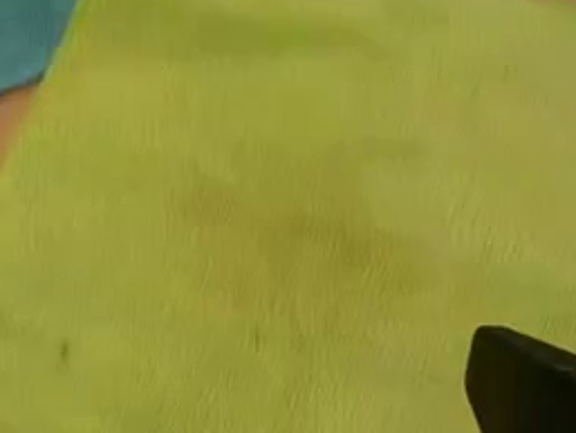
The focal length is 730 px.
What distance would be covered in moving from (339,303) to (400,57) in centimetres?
11.9

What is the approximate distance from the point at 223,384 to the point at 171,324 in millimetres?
30

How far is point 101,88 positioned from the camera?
0.314 m

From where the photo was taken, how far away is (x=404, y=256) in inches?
11.52

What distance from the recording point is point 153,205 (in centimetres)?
29.2

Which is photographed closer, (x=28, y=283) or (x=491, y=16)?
(x=28, y=283)

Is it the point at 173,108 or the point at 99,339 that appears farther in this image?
the point at 173,108

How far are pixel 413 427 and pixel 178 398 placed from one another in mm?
82

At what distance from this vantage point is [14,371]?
10.05 inches

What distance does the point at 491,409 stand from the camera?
10.7 cm

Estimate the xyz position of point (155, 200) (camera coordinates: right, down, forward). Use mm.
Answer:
(-54, -6, 293)

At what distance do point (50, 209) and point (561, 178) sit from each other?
8.04 inches

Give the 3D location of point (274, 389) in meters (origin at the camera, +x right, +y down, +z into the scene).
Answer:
(-0.006, 0.062, 0.264)

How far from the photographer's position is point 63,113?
12.08 inches

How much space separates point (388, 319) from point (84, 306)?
114 millimetres

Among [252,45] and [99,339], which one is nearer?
[99,339]

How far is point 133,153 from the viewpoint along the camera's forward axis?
302 mm

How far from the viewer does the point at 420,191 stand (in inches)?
12.06

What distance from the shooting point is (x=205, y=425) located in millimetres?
255

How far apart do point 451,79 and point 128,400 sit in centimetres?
19.2

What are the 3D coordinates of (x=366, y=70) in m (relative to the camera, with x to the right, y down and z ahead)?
(0.032, -0.063, 0.331)
